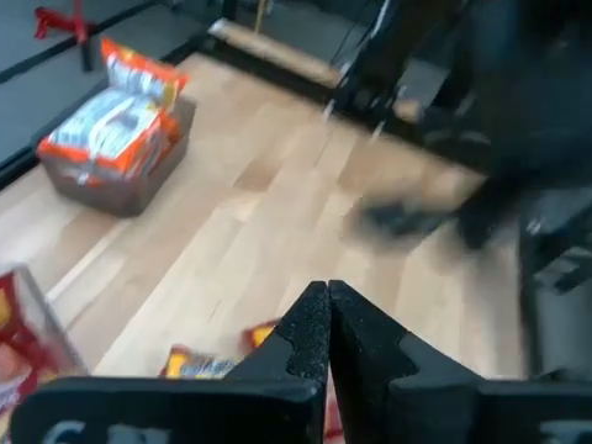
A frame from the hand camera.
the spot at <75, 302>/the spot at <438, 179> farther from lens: The spot at <438, 179>.
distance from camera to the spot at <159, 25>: 264.5 cm.
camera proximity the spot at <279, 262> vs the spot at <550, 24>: The spot at <550, 24>.
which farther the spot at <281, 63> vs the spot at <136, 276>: The spot at <281, 63>.
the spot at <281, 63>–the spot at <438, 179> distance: 42.1 cm.
